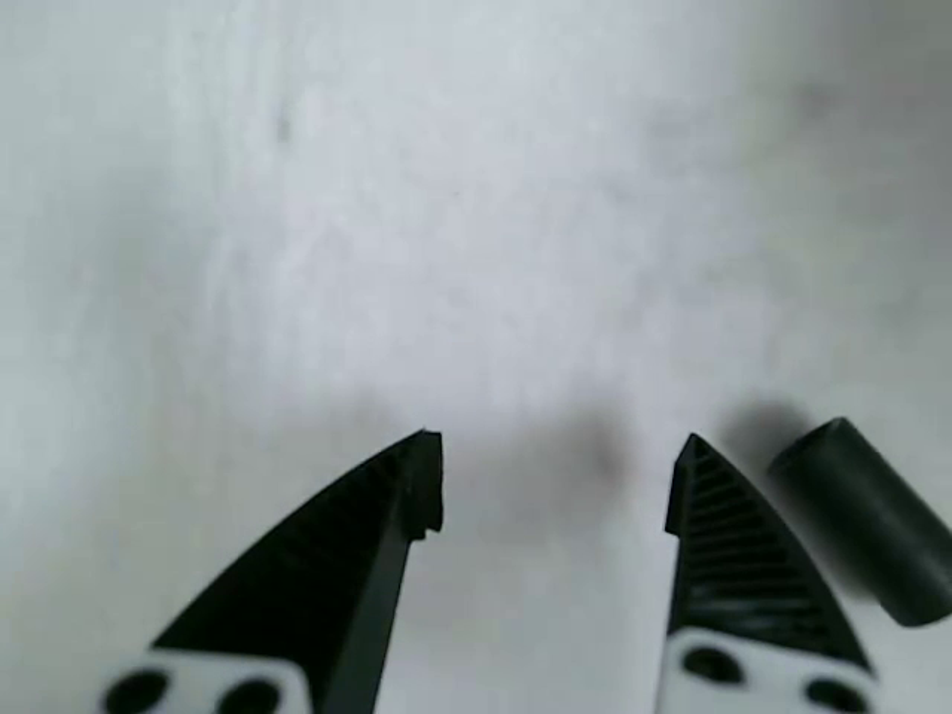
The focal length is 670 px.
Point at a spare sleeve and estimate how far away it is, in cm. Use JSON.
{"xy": [872, 513], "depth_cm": 12.4}
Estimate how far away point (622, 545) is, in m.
0.137
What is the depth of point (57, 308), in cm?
16.7
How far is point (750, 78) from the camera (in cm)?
15.4
